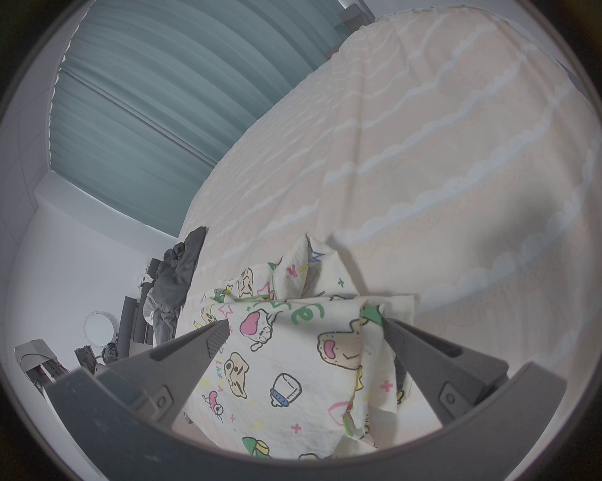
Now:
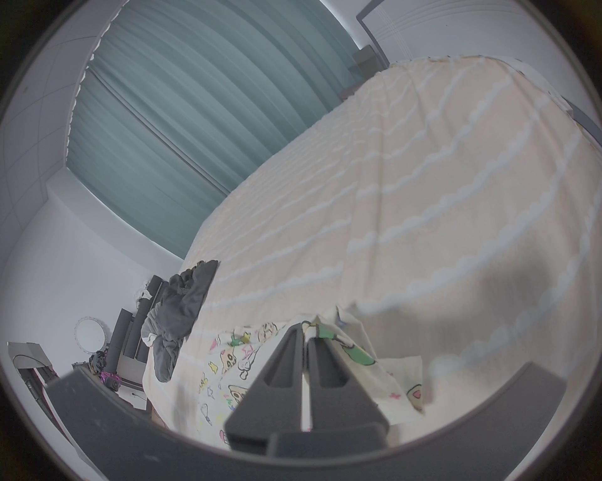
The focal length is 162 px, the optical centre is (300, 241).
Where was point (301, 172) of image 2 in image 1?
[284, 127]
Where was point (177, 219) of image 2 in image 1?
[168, 198]
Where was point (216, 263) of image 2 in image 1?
[205, 229]
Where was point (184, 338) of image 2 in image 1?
[181, 307]
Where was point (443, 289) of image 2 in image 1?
[430, 212]
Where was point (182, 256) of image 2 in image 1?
[177, 235]
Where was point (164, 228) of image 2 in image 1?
[156, 210]
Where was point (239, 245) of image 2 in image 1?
[225, 208]
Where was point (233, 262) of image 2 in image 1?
[220, 224]
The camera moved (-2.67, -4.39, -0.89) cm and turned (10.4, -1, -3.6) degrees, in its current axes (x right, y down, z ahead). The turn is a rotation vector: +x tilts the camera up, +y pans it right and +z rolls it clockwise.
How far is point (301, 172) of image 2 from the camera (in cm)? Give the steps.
In image 1: (284, 127)
Lens distortion: too large to triangulate
Depth by eye: about 51.1 cm
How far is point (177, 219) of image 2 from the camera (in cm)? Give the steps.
In image 1: (168, 198)
Lens distortion: too large to triangulate
Depth by eye: about 176.1 cm
